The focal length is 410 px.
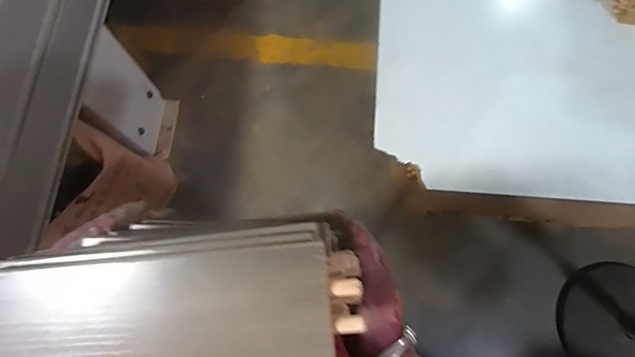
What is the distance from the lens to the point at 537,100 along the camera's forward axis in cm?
98.1

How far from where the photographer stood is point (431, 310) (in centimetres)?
142.3

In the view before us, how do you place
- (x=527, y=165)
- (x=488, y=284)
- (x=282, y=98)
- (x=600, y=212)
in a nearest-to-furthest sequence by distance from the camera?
(x=527, y=165) < (x=600, y=212) < (x=488, y=284) < (x=282, y=98)

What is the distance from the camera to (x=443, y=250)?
1.49 m

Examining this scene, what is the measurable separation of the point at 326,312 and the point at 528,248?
4.661 feet

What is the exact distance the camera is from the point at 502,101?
1003mm

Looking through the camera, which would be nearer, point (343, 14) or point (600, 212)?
point (600, 212)

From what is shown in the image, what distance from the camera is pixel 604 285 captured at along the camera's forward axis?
4.464ft

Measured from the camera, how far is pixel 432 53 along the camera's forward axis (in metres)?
1.09

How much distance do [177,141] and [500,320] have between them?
1270 mm

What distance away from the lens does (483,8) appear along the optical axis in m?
1.12

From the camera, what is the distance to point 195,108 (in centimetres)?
153.2

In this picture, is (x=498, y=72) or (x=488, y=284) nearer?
(x=498, y=72)

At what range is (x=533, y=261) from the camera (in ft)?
4.65

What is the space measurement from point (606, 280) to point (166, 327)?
5.105 feet

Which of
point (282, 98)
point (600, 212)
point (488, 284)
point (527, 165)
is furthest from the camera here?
point (282, 98)

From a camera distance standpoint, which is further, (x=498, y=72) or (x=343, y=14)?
(x=343, y=14)

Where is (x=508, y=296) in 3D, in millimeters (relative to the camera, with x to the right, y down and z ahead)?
(623, 385, 1358)

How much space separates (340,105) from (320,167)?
9.96 inches

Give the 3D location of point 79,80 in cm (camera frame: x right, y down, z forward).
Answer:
(-52.6, -21.6, 90.2)

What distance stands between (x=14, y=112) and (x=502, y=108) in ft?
3.38

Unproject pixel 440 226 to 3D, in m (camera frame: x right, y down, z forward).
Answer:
(0.451, 0.177, 1.517)

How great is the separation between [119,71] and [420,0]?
89.9 cm
